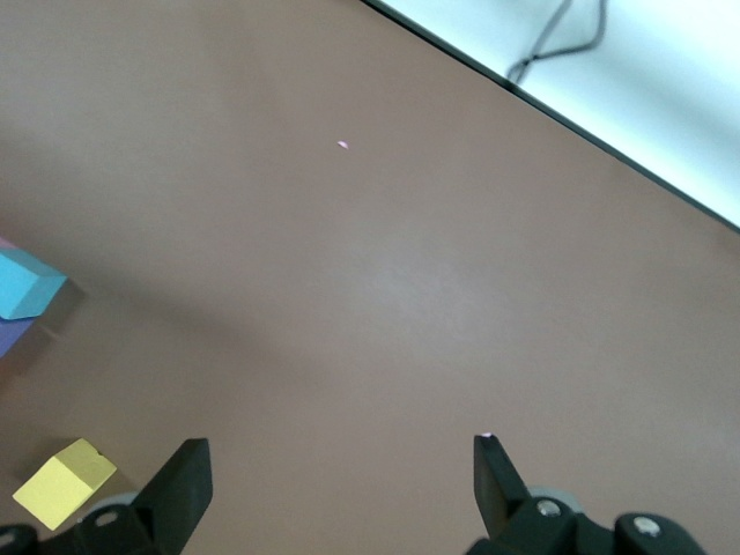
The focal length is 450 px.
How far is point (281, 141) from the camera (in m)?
0.58
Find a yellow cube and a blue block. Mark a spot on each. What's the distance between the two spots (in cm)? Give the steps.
Yellow cube: pixel (75, 473), depth ≈ 49.0 cm
Blue block: pixel (29, 282), depth ≈ 49.4 cm
Offset across the image ≈ 21.8 cm
Depth offset = 49.4 - 49.0 = 0.4 cm
Straight-line distance = √(offset across the image² + depth offset²) = √(21.8² + 0.4²) = 21.8 cm
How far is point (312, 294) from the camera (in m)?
0.59
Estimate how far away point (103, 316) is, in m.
0.56
